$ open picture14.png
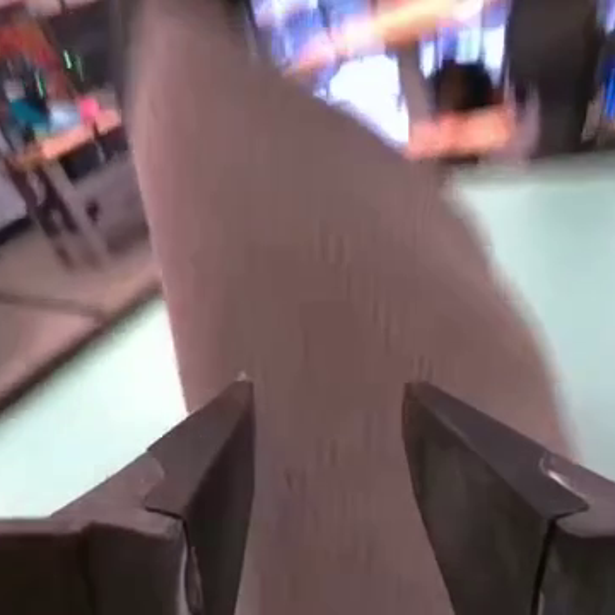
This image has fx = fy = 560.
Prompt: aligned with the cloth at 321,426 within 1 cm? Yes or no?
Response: No

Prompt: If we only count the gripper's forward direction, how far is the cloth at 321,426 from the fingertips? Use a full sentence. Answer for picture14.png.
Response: Measured along the approach axis, the fingertips are short of the cloth at 321,426 by 3.0 cm.

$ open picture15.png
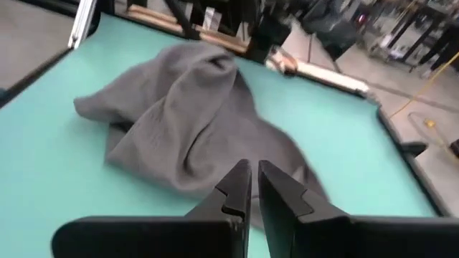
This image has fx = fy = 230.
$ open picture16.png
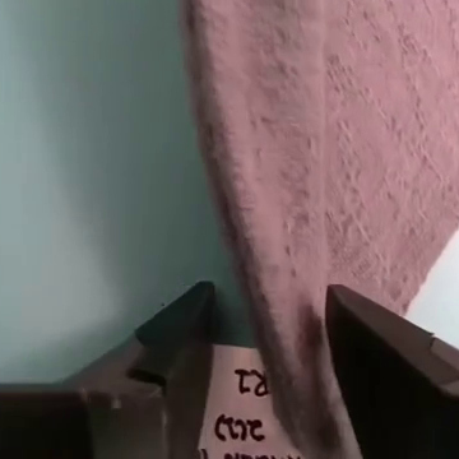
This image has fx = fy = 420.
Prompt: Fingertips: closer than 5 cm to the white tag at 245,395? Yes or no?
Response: Yes

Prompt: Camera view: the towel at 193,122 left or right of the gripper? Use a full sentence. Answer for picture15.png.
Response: In the photo, the towel at 193,122 is found to the left of the gripper.

